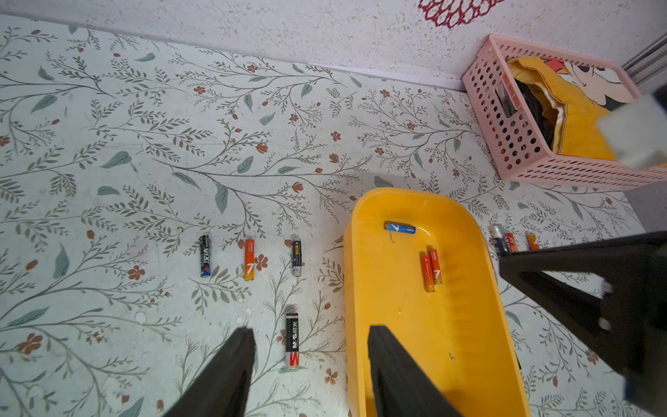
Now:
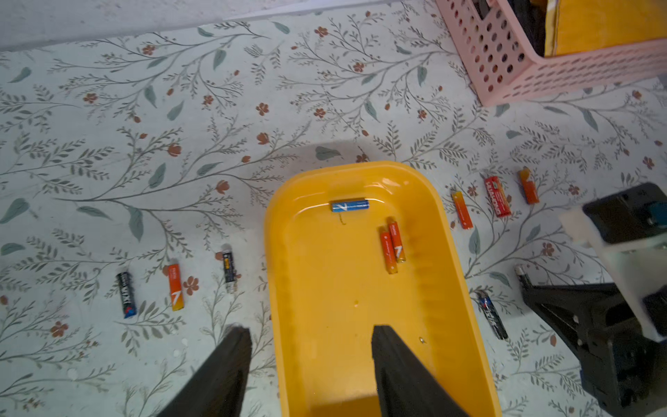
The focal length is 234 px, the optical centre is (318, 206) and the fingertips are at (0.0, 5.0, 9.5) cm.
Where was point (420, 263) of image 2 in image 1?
[454, 287]
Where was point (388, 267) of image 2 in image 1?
[426, 286]
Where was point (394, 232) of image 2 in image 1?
[434, 258]
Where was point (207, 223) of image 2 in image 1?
[281, 213]
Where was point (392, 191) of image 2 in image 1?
[436, 224]
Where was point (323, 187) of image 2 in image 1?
[390, 205]
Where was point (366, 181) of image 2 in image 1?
[420, 210]
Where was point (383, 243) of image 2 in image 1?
[424, 264]
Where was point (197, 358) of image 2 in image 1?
[258, 329]
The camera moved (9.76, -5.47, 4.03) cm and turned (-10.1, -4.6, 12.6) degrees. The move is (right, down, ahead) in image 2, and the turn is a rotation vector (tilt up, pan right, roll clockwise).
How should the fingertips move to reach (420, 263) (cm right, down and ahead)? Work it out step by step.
Same point in image 1: (454, 287)
Lens distortion: small
Corrected for the turn = (454, 287) rotated by (10.1, 4.6, -12.6) degrees = (486, 213)
Disparity in x = 486 - 420 = 66 px
Pixels from centre = 486 - 318 = 168 px
Depth = (focal length · move right - pixels from centre · move ahead) / disparity = (234 · 9.76 - 168 · 4.03) / 66 = (2283.84 - 677.04) / 66 = 1606.8 / 66 = 24.3 cm
Right of the camera ≈ 10.7 cm
Down from the camera ≈ 5.6 cm
From the fingertips = (right, down, depth) - fingertips = (10.7, 5.6, 24.3) - (0.0, 5.0, 9.5) = (10.7, 0.6, 14.8) cm
Would closing now pinch that exact spot? no
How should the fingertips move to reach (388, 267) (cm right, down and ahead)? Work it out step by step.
Same point in image 1: (426, 286)
Lens distortion: small
Corrected for the turn = (426, 286) rotated by (10.1, 4.6, -12.6) degrees = (456, 218)
Disparity in x = 456 - 388 = 68 px
Pixels from centre = 456 - 318 = 138 px
Depth = (focal length · move right - pixels from centre · move ahead) / disparity = (234 · 9.76 - 138 · 4.03) / 68 = (2283.84 - 556.14) / 68 = 1727.7 / 68 = 25.4 cm
Right of the camera ≈ 7.7 cm
Down from the camera ≈ 6.3 cm
From the fingertips = (right, down, depth) - fingertips = (7.7, 6.3, 25.4) - (0.0, 5.0, 9.5) = (7.7, 1.3, 15.9) cm
Would closing now pinch that exact spot? no
